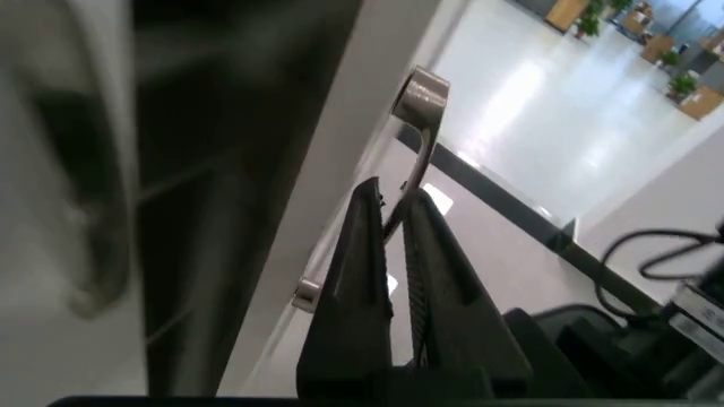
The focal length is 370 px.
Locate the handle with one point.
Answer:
(421, 124)

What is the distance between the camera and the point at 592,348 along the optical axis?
255 millimetres
